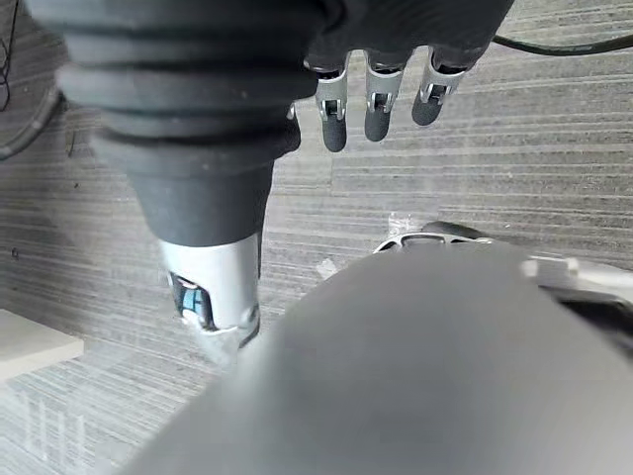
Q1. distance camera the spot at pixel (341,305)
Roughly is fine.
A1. It's about 9 centimetres away.

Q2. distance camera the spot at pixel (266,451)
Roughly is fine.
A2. It's about 6 centimetres away.

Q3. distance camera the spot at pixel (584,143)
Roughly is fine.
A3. It's about 49 centimetres away.

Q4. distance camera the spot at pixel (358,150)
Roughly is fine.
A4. It's about 66 centimetres away.

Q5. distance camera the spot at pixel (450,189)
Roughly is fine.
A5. It's about 57 centimetres away.

